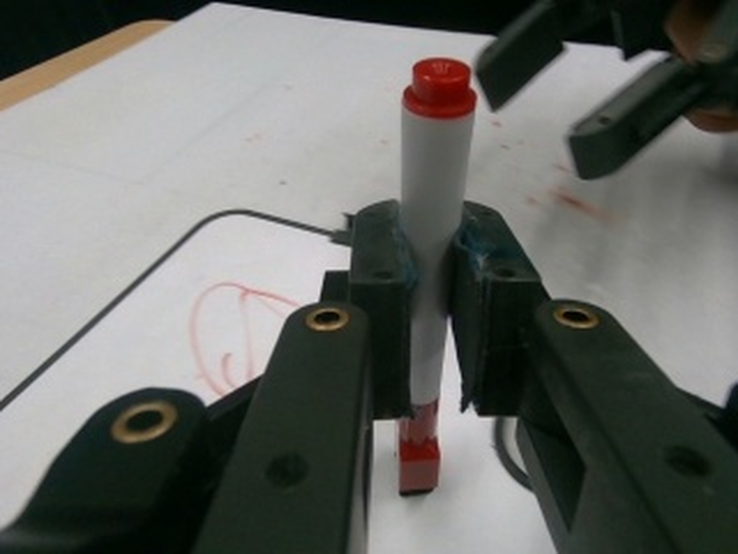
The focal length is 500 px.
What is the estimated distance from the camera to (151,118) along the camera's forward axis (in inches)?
13.31

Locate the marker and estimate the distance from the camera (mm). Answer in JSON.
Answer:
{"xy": [434, 218], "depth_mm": 90}

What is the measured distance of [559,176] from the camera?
267 mm

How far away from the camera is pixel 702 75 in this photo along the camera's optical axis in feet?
0.472

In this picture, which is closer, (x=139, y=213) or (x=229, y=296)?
(x=229, y=296)

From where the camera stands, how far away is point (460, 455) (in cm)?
15.5

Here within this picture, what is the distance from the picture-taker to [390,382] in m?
0.082

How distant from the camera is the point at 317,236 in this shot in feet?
0.774

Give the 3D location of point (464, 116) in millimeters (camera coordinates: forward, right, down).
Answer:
(81, 16, -26)

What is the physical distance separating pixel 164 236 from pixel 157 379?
89 millimetres

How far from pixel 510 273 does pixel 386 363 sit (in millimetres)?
25

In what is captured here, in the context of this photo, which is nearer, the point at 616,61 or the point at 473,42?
the point at 616,61

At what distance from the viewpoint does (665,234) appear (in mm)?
229

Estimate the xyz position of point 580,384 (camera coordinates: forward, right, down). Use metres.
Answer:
(0.059, 0.026, 0.013)

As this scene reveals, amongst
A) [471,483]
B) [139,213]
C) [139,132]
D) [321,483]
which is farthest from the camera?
[139,132]

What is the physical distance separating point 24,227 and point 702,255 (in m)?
0.325

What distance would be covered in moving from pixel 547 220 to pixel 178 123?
24.2 cm

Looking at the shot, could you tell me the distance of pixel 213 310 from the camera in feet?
0.674
